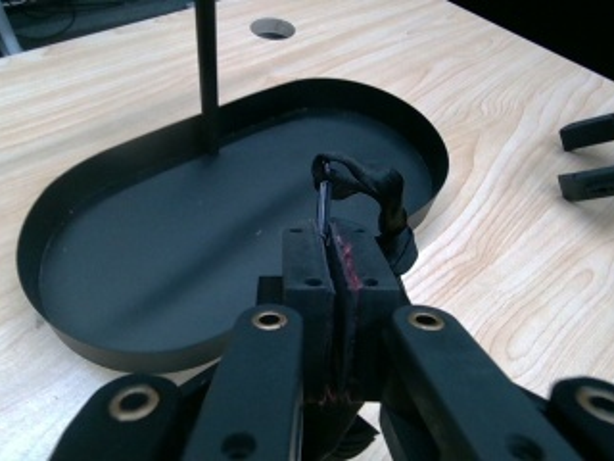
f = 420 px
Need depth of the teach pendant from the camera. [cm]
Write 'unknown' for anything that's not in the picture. unknown
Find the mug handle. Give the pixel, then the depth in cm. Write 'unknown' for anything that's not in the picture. unknown
